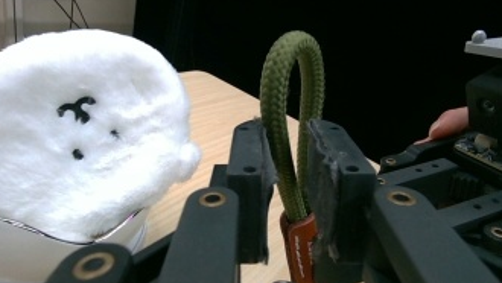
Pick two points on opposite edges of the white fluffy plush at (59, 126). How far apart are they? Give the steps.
True size ≈ 12.4 cm
Edge pixels: (18, 43), (111, 229)
Size in pixels = √((111 - 18)² + (229 - 43)²) = 208 px
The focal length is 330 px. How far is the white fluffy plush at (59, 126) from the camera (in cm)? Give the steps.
Distance from the camera = focal length · true size / size in pixels = 330 · 12.4 / 208 = 19.7 cm
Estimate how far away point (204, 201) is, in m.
0.070
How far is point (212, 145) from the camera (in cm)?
46.2
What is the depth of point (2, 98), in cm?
17.8
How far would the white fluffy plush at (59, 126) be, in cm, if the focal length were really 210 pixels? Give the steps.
Distance from the camera = focal length · true size / size in pixels = 210 · 12.4 / 208 = 12.5 cm
